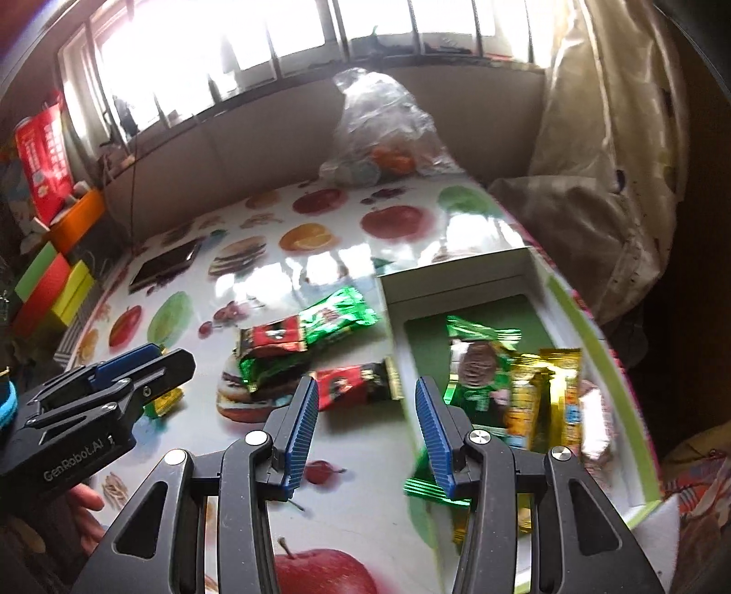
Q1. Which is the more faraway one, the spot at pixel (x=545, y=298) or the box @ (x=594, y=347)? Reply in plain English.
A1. Comparing how far the spot at pixel (x=545, y=298) and the box @ (x=594, y=347) are from the camera, the farther is the spot at pixel (x=545, y=298).

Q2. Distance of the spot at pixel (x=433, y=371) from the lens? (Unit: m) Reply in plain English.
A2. Relative to the camera, the spot at pixel (x=433, y=371) sits at a depth of 0.203 m.

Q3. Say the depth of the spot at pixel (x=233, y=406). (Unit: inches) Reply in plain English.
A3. In camera coordinates, the spot at pixel (x=233, y=406) has a depth of 8.4 in.

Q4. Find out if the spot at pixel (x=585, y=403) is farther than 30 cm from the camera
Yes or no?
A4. No.

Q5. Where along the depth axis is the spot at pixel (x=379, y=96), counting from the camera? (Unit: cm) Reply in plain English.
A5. The spot at pixel (x=379, y=96) sits 32.3 cm from the camera.

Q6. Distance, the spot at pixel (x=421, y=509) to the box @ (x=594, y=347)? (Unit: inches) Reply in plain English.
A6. In the real scene, the spot at pixel (x=421, y=509) and the box @ (x=594, y=347) are separated by 6.5 in, point to point.

